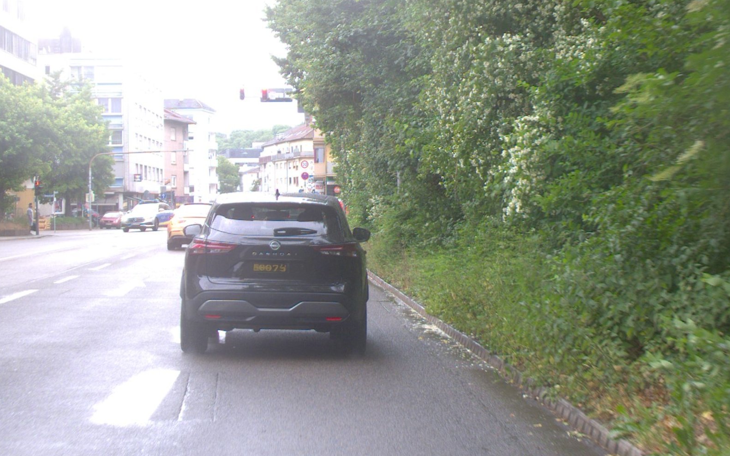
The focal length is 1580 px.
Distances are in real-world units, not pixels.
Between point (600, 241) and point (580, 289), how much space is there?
5.13 feet

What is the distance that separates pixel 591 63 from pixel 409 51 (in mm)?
11335

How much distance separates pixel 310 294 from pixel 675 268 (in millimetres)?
4266

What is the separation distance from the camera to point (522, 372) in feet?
43.7

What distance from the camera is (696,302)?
1071 cm

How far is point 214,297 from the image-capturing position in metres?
14.4

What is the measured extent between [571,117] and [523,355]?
2.12 m

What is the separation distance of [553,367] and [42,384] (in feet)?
13.9

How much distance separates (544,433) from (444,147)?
36.8 ft

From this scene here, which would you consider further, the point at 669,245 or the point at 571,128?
the point at 571,128

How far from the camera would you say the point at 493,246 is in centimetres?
1982

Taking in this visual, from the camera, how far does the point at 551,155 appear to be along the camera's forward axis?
13.6m

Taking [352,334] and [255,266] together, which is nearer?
[255,266]

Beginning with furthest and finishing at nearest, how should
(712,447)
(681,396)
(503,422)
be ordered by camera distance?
(503,422) → (681,396) → (712,447)

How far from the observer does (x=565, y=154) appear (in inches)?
504

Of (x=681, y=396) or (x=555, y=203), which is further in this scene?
(x=555, y=203)

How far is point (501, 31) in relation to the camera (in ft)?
51.9

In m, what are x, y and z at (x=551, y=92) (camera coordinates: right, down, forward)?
(1.81, -1.30, 15.38)

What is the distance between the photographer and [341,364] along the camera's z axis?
14.6 metres

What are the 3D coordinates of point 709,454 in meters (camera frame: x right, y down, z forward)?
(1.80, 1.18, 8.29)

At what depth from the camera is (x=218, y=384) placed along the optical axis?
13.6 metres

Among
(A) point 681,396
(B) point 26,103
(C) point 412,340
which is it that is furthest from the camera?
(B) point 26,103

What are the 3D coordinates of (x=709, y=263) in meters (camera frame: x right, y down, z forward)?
(2.40, 0.24, 11.08)
